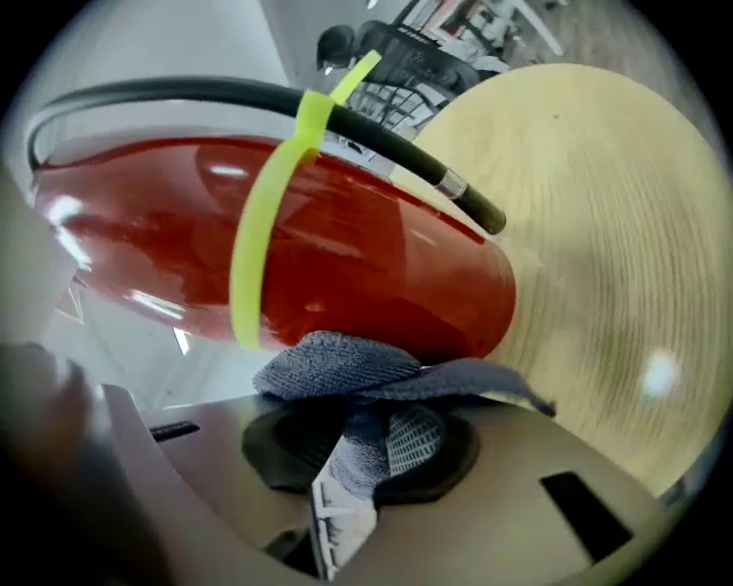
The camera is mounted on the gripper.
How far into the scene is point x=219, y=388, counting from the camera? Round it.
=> 10 ft
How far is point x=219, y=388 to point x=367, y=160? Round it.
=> 25 ft
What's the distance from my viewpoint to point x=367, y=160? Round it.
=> 16 ft
